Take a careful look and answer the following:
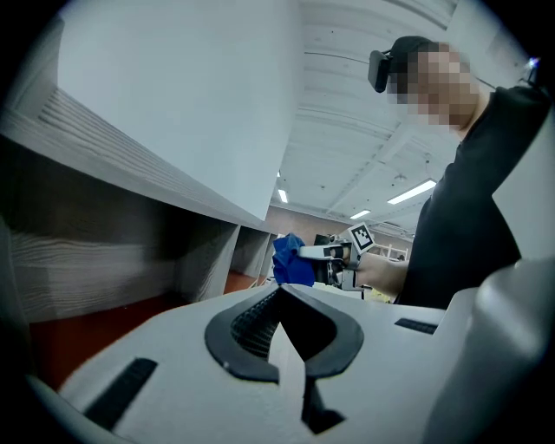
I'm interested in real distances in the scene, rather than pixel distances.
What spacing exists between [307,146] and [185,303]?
2.644m

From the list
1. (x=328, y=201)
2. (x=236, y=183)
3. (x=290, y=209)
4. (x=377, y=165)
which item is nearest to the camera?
(x=236, y=183)

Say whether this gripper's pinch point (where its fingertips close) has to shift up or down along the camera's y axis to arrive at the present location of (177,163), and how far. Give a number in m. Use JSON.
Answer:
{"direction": "up", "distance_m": 0.166}

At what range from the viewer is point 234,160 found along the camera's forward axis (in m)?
0.402

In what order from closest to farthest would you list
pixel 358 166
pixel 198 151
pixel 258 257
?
pixel 198 151 → pixel 258 257 → pixel 358 166

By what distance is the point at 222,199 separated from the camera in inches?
14.60

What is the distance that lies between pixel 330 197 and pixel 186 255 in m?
4.330

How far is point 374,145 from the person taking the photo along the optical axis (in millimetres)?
1648

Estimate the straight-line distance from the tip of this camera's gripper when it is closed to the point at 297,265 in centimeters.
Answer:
17.7

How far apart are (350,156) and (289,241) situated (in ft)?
8.347

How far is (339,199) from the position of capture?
389.4cm

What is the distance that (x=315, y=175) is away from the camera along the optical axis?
3.116 m

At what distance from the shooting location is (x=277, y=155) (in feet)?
2.853

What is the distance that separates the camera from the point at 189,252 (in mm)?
249

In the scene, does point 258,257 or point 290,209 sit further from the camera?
point 290,209

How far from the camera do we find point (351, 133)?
162.3cm

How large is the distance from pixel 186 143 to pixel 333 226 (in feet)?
18.084

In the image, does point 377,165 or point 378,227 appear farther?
point 378,227

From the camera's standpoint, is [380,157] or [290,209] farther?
[290,209]

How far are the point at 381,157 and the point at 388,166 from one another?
0.353 m

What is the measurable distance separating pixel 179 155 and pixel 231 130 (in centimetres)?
19.6

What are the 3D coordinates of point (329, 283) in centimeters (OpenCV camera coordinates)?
(12.6, 15.3, 28.8)

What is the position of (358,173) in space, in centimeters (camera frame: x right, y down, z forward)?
(174.1, -101.0, 249.2)

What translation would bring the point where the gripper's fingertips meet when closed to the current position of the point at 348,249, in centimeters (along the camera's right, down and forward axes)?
(14.9, 1.2, 16.1)

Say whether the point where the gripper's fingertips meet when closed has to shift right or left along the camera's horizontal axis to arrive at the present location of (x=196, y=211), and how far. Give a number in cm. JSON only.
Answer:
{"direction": "left", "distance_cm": 10.0}

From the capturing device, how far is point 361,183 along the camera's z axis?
2.565 meters

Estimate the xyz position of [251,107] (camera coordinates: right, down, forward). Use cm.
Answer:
(-9.7, -40.3, 37.8)
